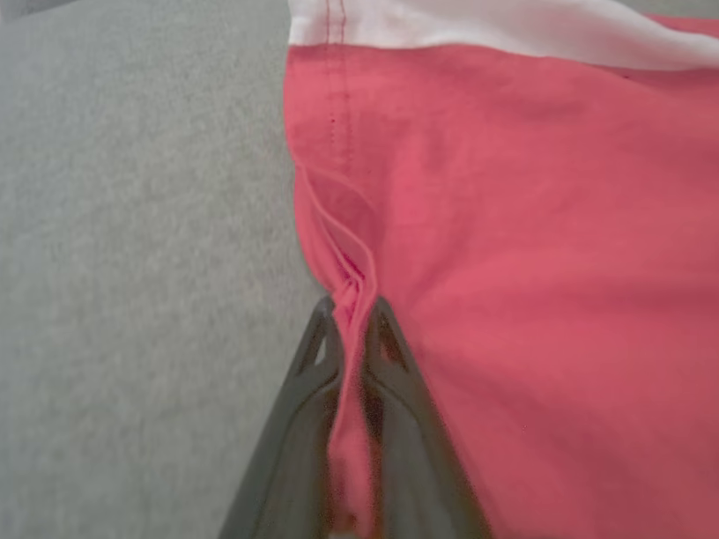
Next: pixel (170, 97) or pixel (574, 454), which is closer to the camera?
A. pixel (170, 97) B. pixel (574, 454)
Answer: B.
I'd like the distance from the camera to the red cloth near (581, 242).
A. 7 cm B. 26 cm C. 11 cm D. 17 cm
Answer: C.
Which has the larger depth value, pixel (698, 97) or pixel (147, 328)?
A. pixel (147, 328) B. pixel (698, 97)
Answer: B.
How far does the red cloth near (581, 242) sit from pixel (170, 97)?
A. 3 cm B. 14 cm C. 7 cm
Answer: B.
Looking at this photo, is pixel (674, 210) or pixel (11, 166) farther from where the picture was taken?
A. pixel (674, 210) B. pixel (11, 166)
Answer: B.
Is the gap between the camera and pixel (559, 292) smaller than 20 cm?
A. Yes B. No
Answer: A.
